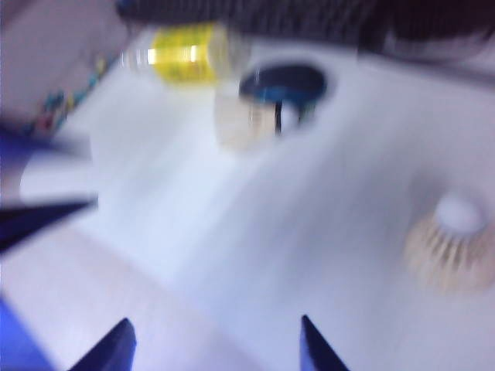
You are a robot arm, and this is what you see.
Does moving the shuttlecock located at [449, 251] rightward, as the camera sees it, eat into the gap between it and the blue mouse?
Answer: no
For a vector drawn from the shuttlecock to the blue mouse in image coordinates, does its horizontal component point right or left?
Answer: left
